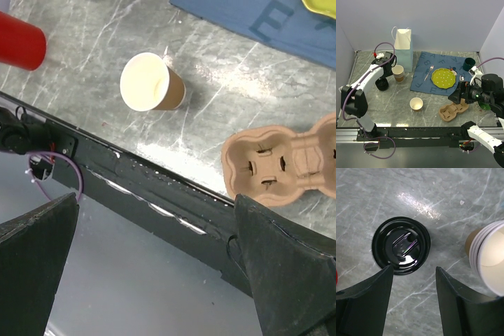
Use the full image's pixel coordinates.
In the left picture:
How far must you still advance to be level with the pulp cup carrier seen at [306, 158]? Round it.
6 inches
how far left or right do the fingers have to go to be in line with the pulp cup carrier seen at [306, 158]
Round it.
right: 7 inches
